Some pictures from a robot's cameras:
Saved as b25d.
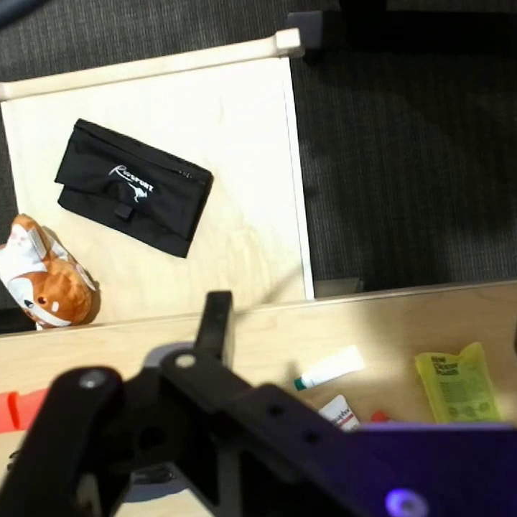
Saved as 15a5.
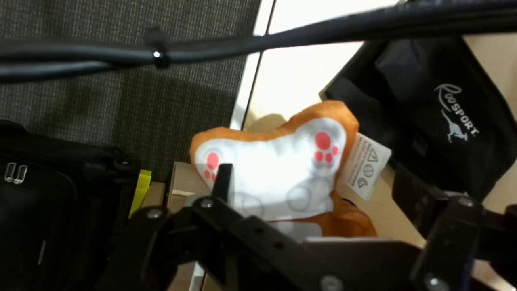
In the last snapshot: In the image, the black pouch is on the right.
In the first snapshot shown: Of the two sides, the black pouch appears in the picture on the left.
